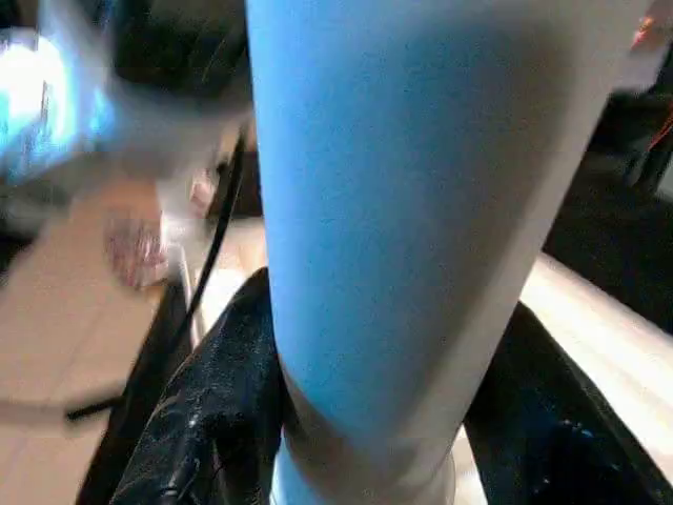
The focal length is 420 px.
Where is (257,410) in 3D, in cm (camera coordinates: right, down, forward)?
(-1.2, 2.3, 6.2)

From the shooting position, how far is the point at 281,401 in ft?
0.25

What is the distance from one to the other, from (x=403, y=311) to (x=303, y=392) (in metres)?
0.02

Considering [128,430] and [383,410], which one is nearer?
[383,410]

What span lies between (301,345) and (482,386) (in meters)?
0.03

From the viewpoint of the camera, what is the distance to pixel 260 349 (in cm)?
7.0

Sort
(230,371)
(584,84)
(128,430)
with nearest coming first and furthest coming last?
(584,84), (230,371), (128,430)

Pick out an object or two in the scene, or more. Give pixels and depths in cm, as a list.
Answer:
- tube [421, 209]: 5.1 cm

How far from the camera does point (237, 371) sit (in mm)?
65

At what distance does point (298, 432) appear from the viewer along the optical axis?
7.6 cm

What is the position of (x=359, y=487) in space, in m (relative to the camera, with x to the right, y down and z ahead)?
(0.004, 0.043, 0.078)

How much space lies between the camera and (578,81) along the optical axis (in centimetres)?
4.4

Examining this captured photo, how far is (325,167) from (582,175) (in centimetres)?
91.0

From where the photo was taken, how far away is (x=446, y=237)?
53 mm

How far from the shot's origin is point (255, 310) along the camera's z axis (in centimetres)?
7.6

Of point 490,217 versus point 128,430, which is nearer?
point 490,217

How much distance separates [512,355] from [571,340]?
424mm

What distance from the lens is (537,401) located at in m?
0.06
